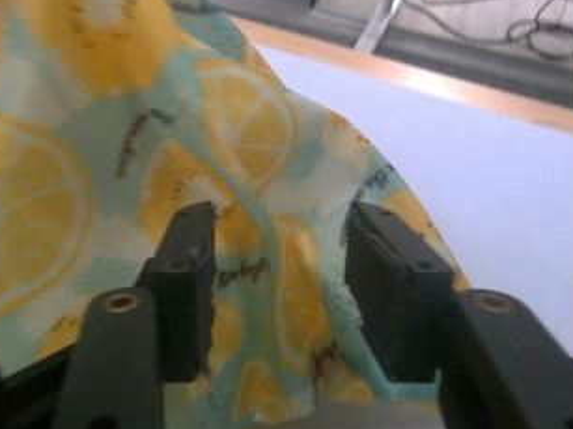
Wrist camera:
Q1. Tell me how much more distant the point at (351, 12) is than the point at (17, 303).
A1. around 153.5 cm

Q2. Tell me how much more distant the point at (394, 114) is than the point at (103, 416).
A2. around 26.0 cm

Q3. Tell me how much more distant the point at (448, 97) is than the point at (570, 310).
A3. around 12.1 cm

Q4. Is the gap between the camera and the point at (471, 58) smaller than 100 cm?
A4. no

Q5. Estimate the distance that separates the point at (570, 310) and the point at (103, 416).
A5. around 25.2 cm

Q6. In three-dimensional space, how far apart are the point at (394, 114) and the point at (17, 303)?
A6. around 27.4 cm

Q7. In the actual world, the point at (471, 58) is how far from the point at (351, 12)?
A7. around 48.3 cm

